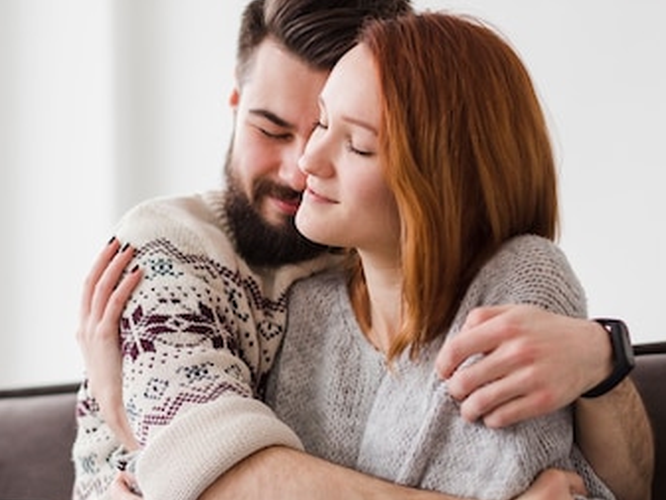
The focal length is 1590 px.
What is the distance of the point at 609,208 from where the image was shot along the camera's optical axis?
285 centimetres

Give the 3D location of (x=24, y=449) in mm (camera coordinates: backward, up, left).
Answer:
(-2191, -278, 430)

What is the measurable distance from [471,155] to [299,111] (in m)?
0.35

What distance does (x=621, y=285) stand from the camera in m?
2.84

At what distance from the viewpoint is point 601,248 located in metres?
2.86

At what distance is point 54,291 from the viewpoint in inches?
144

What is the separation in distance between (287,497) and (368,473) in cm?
12

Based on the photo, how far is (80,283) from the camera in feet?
11.7

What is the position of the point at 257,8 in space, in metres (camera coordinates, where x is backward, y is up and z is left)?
(-1.96, 0.30, 0.09)

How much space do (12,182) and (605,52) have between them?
1.52m

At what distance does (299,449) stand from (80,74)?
2.29m

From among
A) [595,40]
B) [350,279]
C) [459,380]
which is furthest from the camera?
[595,40]

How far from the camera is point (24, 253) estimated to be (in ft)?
12.2

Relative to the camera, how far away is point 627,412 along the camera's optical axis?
157cm

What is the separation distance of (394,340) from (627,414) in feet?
0.79

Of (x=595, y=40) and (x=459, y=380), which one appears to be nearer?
(x=459, y=380)

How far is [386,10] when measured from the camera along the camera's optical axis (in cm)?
188

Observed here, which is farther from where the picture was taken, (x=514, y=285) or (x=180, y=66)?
(x=180, y=66)

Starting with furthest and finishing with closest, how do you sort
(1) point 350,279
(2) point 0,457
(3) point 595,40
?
(3) point 595,40
(2) point 0,457
(1) point 350,279

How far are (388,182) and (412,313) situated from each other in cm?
13

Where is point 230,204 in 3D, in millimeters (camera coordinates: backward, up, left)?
(-1836, 53, 119)

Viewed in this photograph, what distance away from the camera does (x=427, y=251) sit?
1.52 metres

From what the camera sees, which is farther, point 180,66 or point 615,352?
point 180,66
